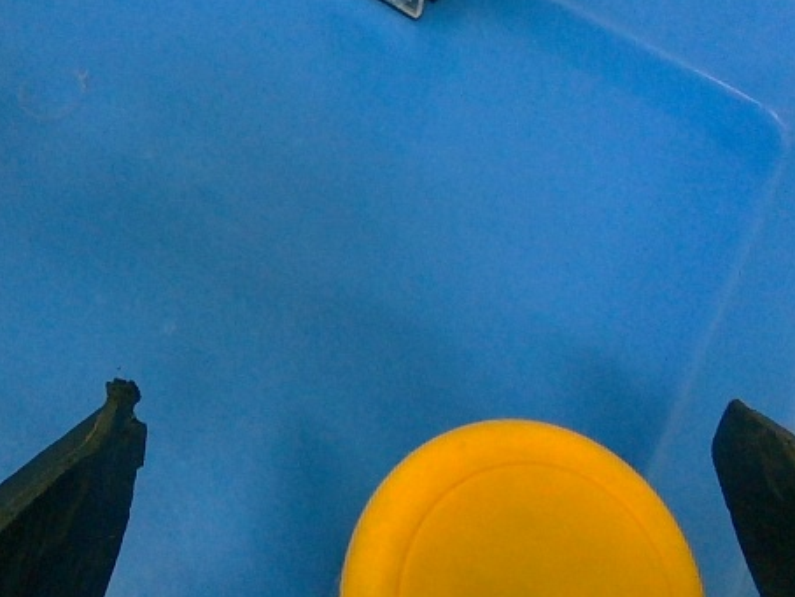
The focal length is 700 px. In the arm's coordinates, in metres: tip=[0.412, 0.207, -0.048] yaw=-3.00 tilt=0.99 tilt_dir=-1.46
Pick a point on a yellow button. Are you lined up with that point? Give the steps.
Yellow button: pixel (522, 550)
Going straight down, the gripper lands at: (396, 481)
Offset right in the picture ≈ 0.007 m
Offset up in the picture ≈ -0.018 m
Picture right, in the arm's axes = (cos(yaw), sin(yaw)) = (cos(-3.00), sin(-3.00)) = (-0.990, -0.141)
Picture up, in the arm's axes = (-sin(yaw), cos(yaw)) = (0.141, -0.990)
Move = offset right × picture right + offset up × picture up = 0.007 × (-0.990, -0.141) + (-0.018) × (0.141, -0.990) = (-0.009, 0.017) m
New position = tip + move = (0.412, 0.207) + (-0.009, 0.017) = (0.403, 0.224) m
Length of the move = √((-0.009)² + 0.017²) = 0.019 m
Lined up (within 0.02 m)? 0.019 < 0.02, so yes
